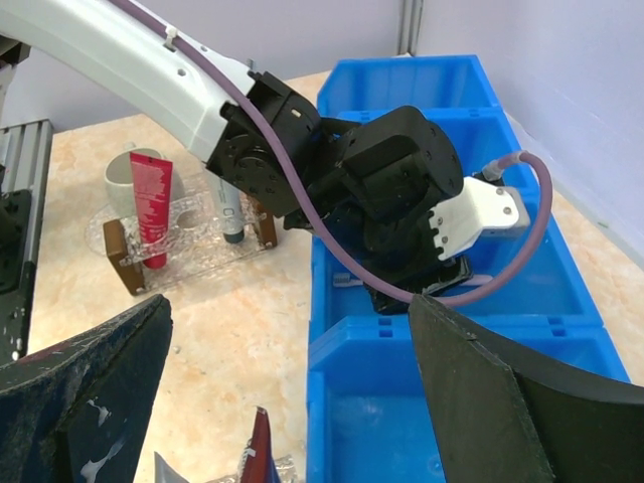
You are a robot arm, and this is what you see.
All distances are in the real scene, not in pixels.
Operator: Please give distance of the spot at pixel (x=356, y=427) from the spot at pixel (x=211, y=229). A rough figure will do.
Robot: roughly 264 millimeters
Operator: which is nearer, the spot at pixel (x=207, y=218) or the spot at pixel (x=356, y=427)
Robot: the spot at pixel (x=356, y=427)
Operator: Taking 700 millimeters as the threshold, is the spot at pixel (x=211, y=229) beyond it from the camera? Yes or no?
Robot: no
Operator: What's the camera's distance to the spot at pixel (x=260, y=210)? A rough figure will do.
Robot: roughly 507 millimeters
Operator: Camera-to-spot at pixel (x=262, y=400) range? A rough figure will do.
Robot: roughly 428 millimeters
